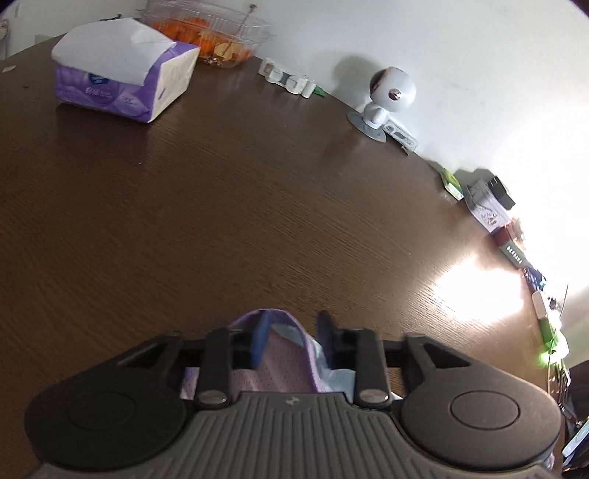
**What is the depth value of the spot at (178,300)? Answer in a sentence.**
From the viewpoint of this photo, the spot at (178,300) is 160 mm away.

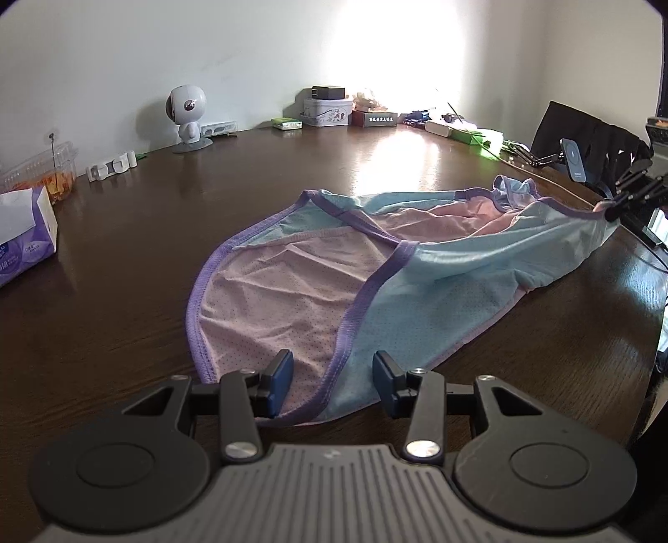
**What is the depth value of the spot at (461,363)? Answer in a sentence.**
From the viewpoint of this photo, the spot at (461,363) is 179 mm away.

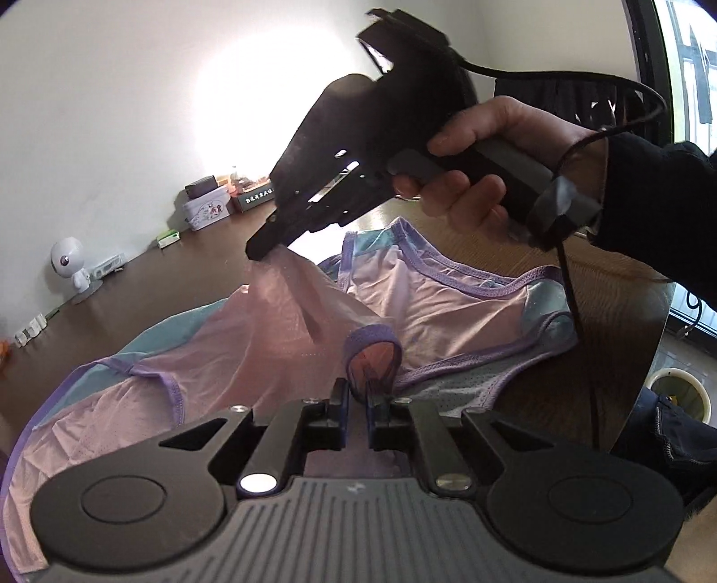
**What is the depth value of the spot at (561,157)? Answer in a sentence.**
From the viewpoint of this photo, the spot at (561,157) is 154 mm away.

